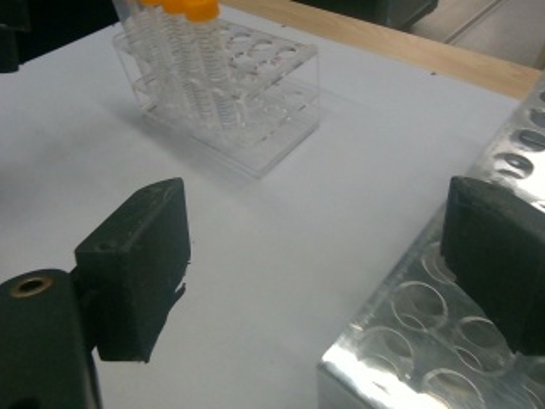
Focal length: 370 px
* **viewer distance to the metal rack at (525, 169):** 17.1 centimetres.
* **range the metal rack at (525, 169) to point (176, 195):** 16.5 centimetres.
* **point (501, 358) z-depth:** 11.8 centimetres.
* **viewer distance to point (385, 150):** 29.6 centimetres.
